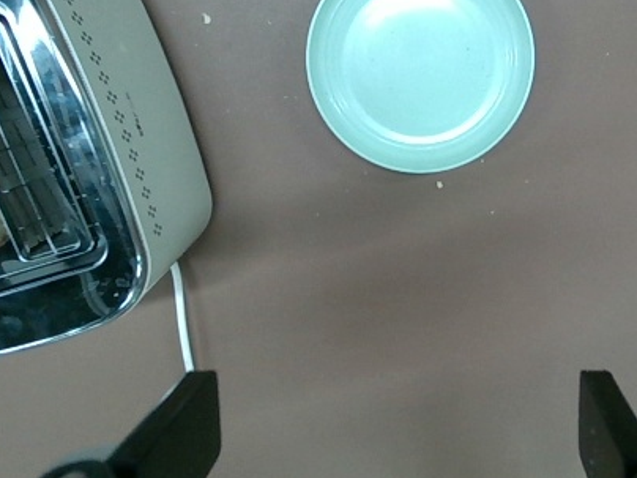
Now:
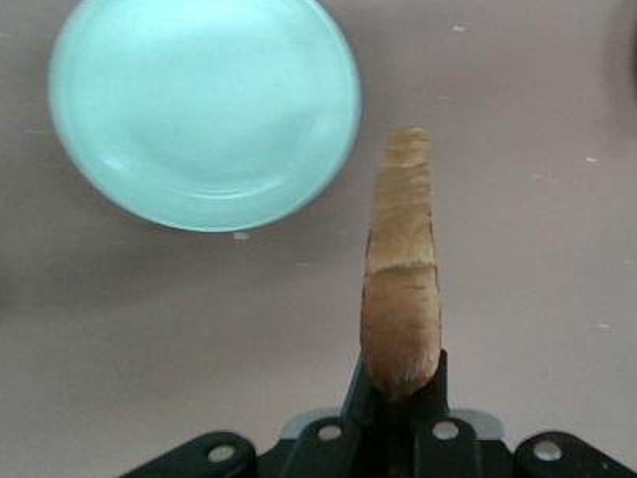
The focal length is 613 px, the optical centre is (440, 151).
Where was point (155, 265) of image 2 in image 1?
[372, 211]
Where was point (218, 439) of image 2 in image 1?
on the gripper
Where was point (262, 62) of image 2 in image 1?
[455, 29]
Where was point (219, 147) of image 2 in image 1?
[423, 103]
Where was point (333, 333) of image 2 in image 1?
[521, 280]
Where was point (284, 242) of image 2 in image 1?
[476, 190]
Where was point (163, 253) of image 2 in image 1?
[378, 199]
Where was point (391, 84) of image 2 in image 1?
[560, 44]
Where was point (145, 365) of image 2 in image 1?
[364, 303]
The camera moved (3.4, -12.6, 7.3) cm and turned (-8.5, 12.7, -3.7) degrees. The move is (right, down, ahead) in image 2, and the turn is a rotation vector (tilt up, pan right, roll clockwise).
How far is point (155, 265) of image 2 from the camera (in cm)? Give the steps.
In image 1: (372, 211)
Lens distortion: small
Corrected for the turn = (372, 211) rotated by (8.5, -12.7, 3.7) degrees = (228, 111)
Parallax in y = 111 - 265 = -154 px
Pixels from centre = 111 - 151 = -40 px
Depth = (focal length * move down - pixels from centre * move ahead) / parallax = (613 * (-12.6) - (-40) * 7.3) / (-154) = (-7723.8 - (-292)) / (-154) = -7431.8 / (-154) = 48.3 cm
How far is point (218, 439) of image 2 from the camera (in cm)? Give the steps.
In image 1: it moves with the camera, so can't triangulate
Depth ~ 11.1 cm
